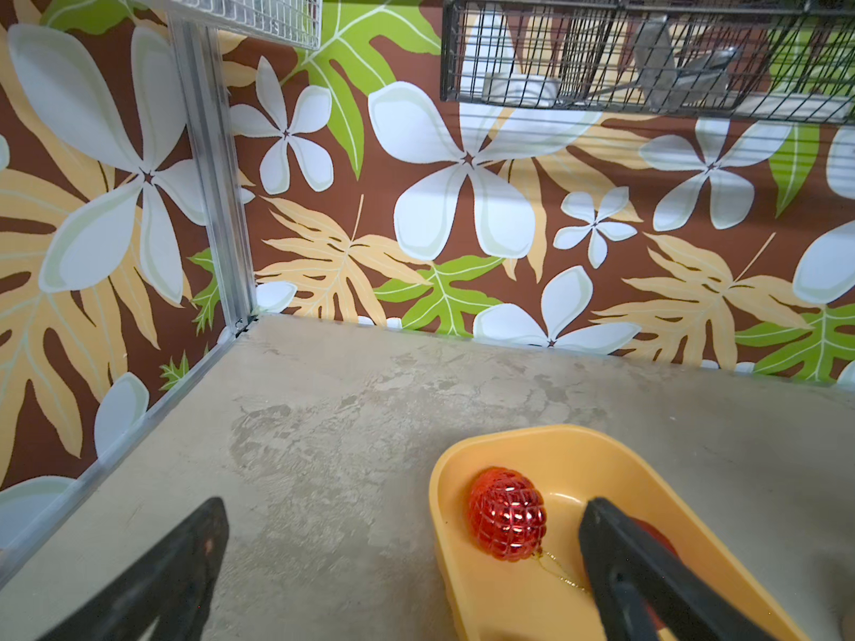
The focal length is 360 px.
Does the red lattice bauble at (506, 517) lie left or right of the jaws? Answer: Right.
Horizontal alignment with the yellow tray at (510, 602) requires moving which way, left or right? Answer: Right.
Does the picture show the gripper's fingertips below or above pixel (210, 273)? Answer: Below.
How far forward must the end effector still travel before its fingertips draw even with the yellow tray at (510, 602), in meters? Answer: Approx. 0.070 m.
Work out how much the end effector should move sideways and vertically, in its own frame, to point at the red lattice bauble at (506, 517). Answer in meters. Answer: Right: 0.068 m; down: 0.135 m.
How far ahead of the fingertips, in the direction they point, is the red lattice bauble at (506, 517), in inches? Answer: Approx. 3.8 in.
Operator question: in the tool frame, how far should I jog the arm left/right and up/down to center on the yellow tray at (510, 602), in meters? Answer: Right: 0.070 m; down: 0.178 m.
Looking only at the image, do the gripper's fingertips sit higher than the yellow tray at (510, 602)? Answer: Yes.
